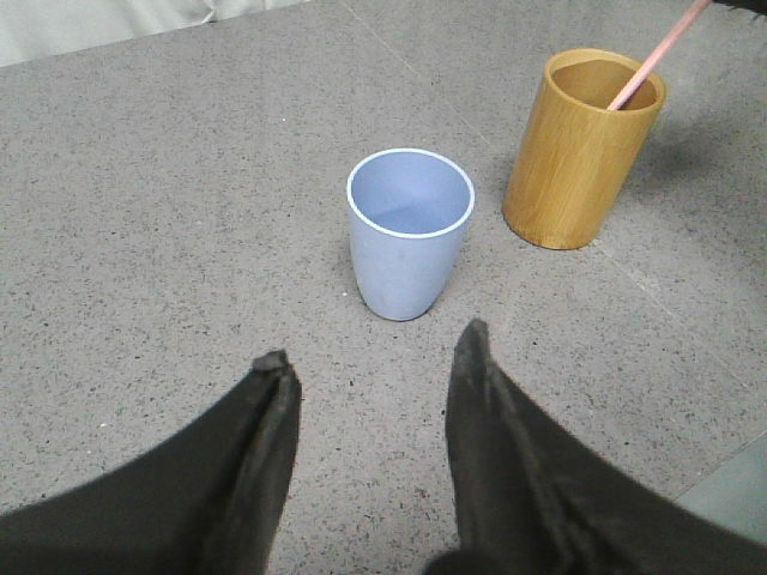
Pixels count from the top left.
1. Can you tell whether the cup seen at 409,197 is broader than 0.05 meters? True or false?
True.
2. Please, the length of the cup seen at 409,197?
close to 0.117 meters
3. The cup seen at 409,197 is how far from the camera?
I'd estimate 0.406 meters.
